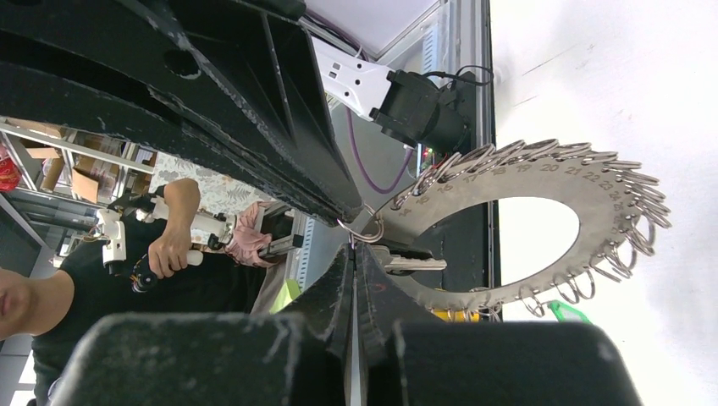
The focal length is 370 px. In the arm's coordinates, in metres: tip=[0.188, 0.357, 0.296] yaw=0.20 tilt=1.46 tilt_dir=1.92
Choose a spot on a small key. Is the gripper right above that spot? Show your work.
Small key: pixel (394, 262)
Where the gripper would land: (639, 326)
Error right in the picture ≈ -0.007 m
Error up in the picture ≈ 0.002 m
Picture right, in the arm's axes = (cos(yaw), sin(yaw)) = (cos(0.20), sin(0.20)) = (0.980, 0.199)
Picture up, in the arm's axes = (-sin(yaw), cos(yaw)) = (-0.199, 0.980)
Move = error right × picture right + error up × picture up = -0.007 × (0.980, 0.199) + 0.002 × (-0.199, 0.980) = (-0.007, 0.001) m
Target = tip + move = (0.188, 0.357) + (-0.007, 0.001) = (0.181, 0.358) m
Distance to move = √((-0.007)² + 0.001²) = 0.007 m
Lined up (within 0.02 m)? 0.007 < 0.02, so yes
